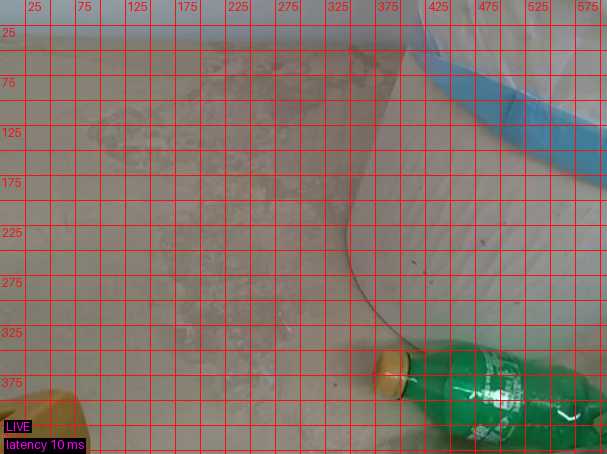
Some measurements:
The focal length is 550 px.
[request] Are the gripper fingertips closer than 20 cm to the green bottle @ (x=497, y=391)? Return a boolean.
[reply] false
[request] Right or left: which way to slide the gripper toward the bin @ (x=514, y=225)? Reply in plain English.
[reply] In this image, the bin @ (x=514, y=225) sits on the gripper's right.
